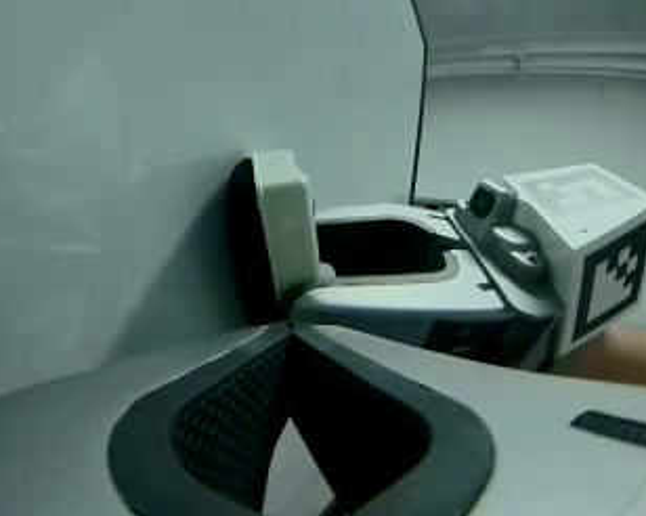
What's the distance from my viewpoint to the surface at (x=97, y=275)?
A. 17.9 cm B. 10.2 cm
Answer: B
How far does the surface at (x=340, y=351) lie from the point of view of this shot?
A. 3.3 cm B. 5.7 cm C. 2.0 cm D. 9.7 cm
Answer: D
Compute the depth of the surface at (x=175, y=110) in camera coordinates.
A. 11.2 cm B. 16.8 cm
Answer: A
